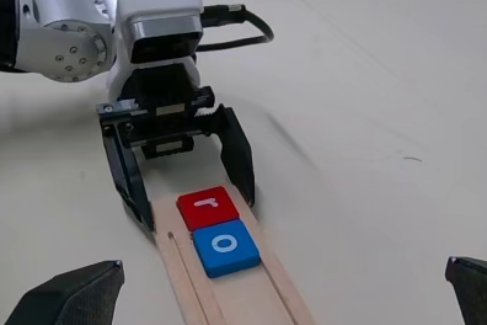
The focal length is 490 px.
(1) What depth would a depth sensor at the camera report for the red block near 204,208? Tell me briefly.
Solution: It's 29.8 centimeters away.
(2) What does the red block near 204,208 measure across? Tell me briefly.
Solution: Maybe 3.2 centimeters.
